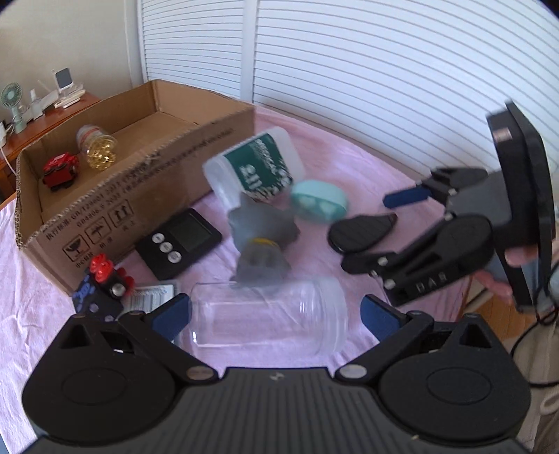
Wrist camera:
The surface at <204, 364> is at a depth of 0.064 meters.
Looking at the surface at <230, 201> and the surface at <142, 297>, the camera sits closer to the surface at <142, 297>.
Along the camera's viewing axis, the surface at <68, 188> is 0.251 meters out.
